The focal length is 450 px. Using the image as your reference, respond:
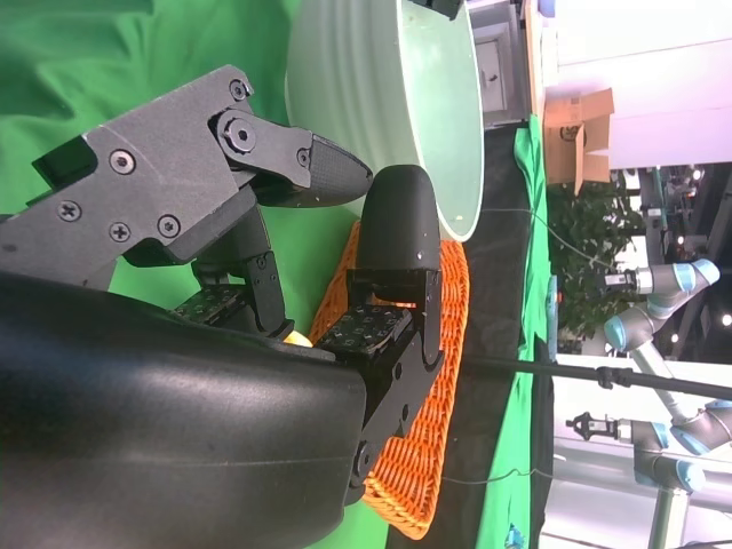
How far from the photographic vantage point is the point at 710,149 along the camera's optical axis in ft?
7.253

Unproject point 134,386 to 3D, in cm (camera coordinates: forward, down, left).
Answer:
(6.5, 1.7, 3.5)

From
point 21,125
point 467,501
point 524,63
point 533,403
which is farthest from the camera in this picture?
point 524,63

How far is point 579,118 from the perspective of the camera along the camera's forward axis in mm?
2026

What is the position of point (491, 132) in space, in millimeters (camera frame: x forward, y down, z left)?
(1262, -402, -341)

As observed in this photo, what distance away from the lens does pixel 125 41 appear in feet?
0.702

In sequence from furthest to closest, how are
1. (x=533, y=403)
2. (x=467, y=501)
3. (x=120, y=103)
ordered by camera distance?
(x=533, y=403)
(x=467, y=501)
(x=120, y=103)

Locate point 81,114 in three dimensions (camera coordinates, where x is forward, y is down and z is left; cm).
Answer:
(19.0, -6.8, 12.5)

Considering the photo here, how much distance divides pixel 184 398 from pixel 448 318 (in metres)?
0.445

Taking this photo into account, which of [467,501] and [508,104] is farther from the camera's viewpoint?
[508,104]

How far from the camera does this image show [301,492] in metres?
0.090

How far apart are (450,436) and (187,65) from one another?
783mm

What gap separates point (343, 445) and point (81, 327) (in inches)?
2.30

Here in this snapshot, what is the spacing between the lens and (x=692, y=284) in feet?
3.665

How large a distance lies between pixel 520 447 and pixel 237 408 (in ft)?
3.232

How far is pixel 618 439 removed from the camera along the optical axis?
131.4 cm

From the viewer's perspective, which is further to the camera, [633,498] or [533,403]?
[633,498]

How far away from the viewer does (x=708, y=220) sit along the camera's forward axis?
423.1cm

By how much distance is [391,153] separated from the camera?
23.7 cm

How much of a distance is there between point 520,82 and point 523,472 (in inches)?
65.30

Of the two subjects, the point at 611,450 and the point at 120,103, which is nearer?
the point at 120,103

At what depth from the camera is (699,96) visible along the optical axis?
2.017 m

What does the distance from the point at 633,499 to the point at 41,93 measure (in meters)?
1.900
